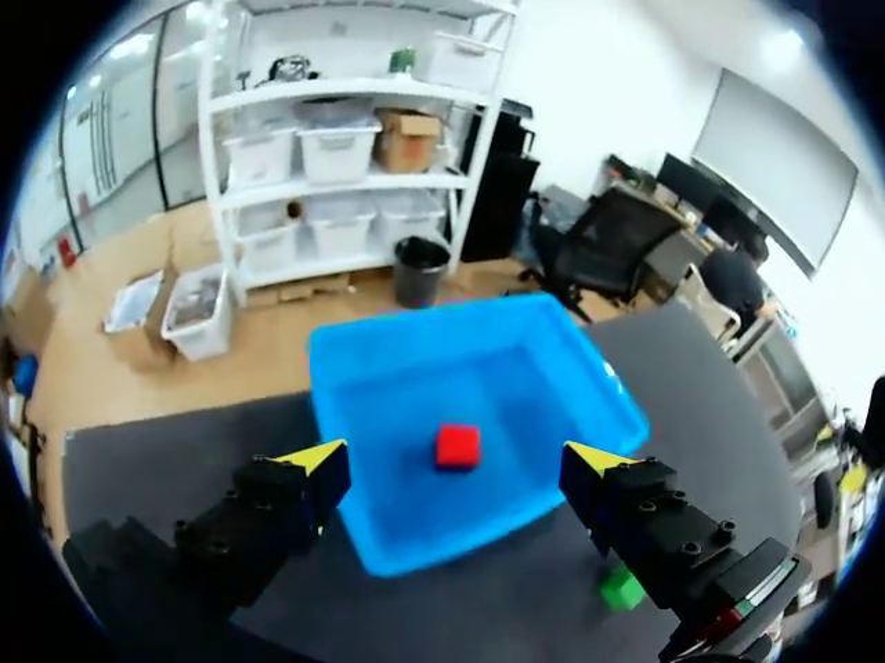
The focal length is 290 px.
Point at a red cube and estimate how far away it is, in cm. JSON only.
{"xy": [457, 445], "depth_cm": 20.0}
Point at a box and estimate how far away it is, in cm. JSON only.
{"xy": [408, 536], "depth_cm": 17.4}
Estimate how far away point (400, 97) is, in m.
1.059
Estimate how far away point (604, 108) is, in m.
1.376
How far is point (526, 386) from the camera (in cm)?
28.6
